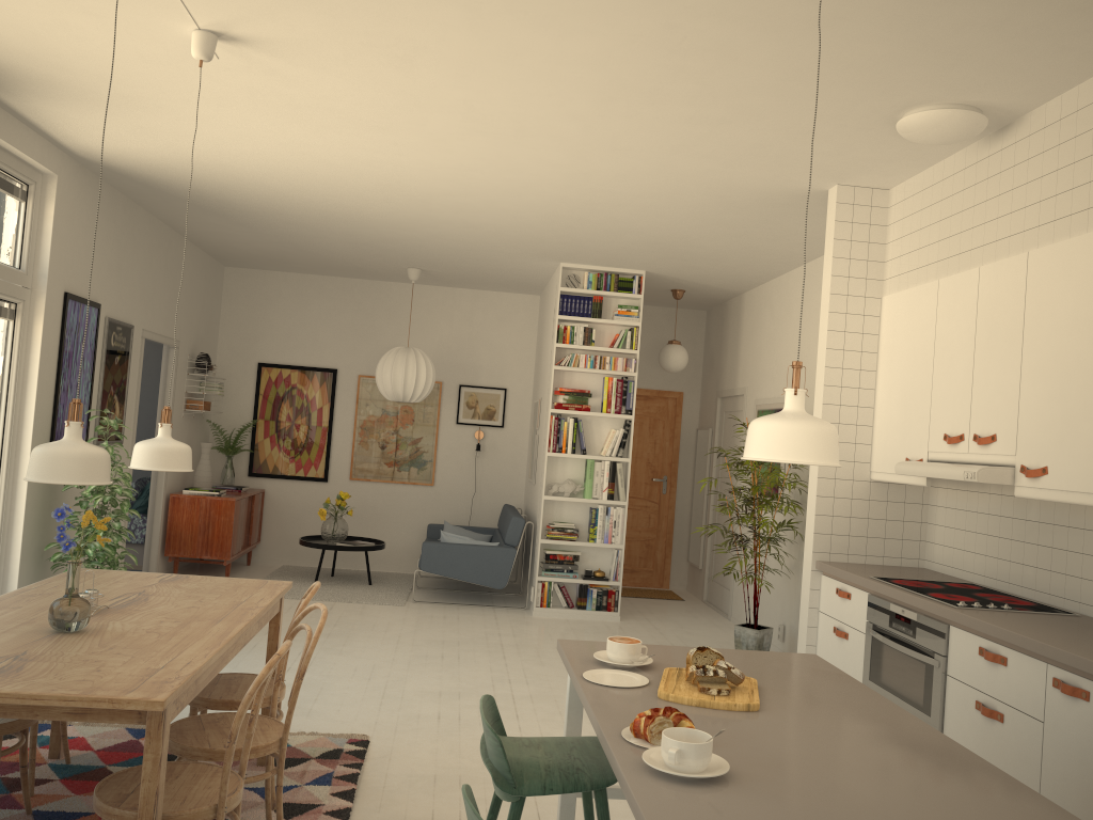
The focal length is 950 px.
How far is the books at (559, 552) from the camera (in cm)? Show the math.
Opposite edges: (544, 551), (579, 553)
Real size ≈ 29.3 cm
Size in the image = √((579 − 544)² + (553 − 551)²) = 35 px
Distance = focal length × real size / size in the image = 950 × 29.3 / 35 = 795.3 cm
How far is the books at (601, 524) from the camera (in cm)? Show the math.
Opposite edges: (601, 505), (599, 543)
Real size ≈ 31.8 cm
Size in the image = √((601 − 599)² + (543 − 505)²) = 38 px
Distance = focal length × real size / size in the image = 950 × 31.8 / 38 = 795.0 cm
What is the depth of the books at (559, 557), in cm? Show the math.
Opposite edges: (544, 556), (579, 559)
Real size ≈ 28.8 cm
Size in the image = √((579 − 544)² + (559 − 556)²) = 35 px
Distance = focal length × real size / size in the image = 950 × 28.8 / 35 = 781.7 cm
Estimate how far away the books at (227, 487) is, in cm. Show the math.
Opposite edges: (211, 487), (247, 488)
Real size ≈ 33.9 cm
Size in the image = √((247 − 211)² + (488 − 487)²) = 36 px
Distance = focal length × real size / size in the image = 950 × 33.9 / 36 = 894.6 cm
